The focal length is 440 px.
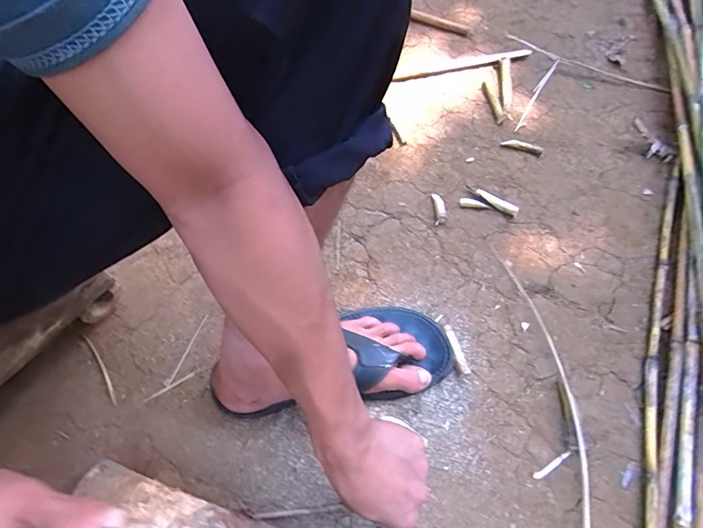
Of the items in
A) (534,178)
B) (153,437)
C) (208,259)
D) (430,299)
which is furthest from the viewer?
(534,178)

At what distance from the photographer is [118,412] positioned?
20.33 inches

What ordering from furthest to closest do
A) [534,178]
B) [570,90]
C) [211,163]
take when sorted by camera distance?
[570,90]
[534,178]
[211,163]

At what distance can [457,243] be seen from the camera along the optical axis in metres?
0.621

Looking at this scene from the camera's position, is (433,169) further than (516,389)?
Yes

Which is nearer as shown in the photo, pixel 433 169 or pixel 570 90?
pixel 433 169

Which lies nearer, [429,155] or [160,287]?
[160,287]

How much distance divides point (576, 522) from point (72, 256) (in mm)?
544

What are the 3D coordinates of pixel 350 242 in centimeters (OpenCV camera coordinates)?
(-0.1, -3.1, 61.9)

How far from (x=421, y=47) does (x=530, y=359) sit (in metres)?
0.626

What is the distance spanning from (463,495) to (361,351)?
0.189 meters

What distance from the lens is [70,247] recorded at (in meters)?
0.345

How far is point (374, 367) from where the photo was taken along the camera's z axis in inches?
18.51

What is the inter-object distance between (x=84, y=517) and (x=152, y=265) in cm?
37.3

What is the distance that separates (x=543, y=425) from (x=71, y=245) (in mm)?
508

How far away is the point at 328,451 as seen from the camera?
1.152 feet

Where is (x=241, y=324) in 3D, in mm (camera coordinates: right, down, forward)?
(-79, 43, 312)

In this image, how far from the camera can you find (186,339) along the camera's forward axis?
562 millimetres

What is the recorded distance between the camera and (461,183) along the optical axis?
0.675 meters

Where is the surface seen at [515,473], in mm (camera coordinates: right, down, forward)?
(180, 229, 477)

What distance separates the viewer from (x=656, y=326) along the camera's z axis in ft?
1.788

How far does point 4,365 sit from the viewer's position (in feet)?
1.543

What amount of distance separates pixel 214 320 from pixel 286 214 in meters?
0.349
